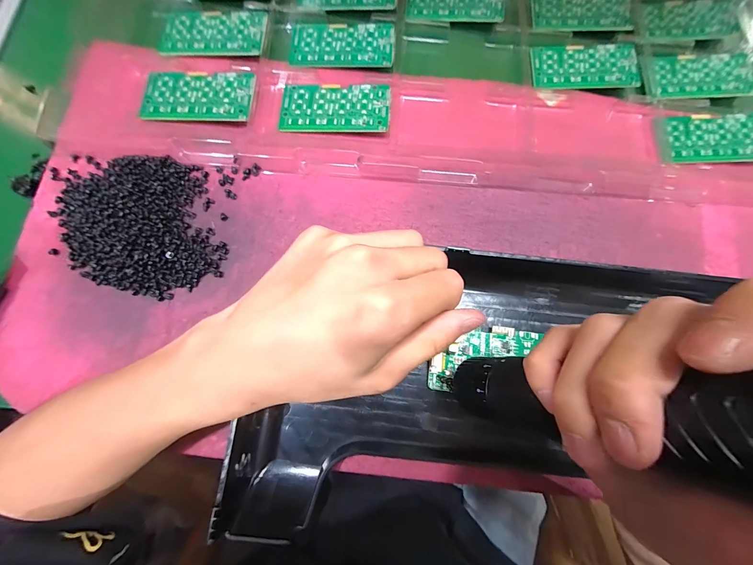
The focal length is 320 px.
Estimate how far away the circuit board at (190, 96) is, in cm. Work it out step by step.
Opposite edges: (143, 96), (253, 96)
Actual size ≈ 9.5 cm
Size in the image = 253 − 143 = 110 px
Distance = focal length × actual size / size in the image = 320 × 9.5 / 110 = 27.6 cm
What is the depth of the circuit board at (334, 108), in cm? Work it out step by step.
Opposite edges: (280, 108), (390, 108)
Actual size ≈ 9.6 cm
Size in the image = 390 − 280 = 110 px
Distance = focal length × actual size / size in the image = 320 × 9.6 / 110 = 27.9 cm
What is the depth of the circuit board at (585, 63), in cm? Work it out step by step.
Opposite edges: (531, 69), (638, 65)
Actual size ≈ 10.2 cm
Size in the image = √((638 − 531)² + (69 − 65)²) = 107 px
Distance = focal length × actual size / size in the image = 320 × 10.2 / 107 = 30.5 cm
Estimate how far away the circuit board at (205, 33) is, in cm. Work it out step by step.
Opposite edges: (160, 33), (265, 33)
Actual size ≈ 9.5 cm
Size in the image = 265 − 160 = 105 px
Distance = focal length × actual size / size in the image = 320 × 9.5 / 105 = 29.0 cm
